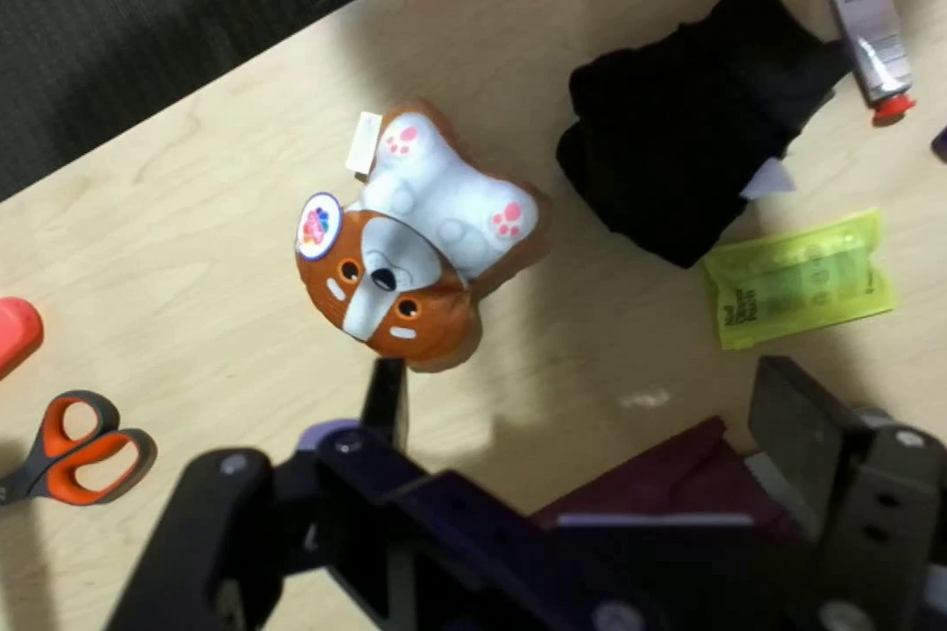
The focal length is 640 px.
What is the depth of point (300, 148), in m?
0.384
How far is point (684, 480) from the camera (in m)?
0.382
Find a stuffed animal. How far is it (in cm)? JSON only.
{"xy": [410, 252], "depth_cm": 32.8}
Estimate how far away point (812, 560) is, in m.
0.080
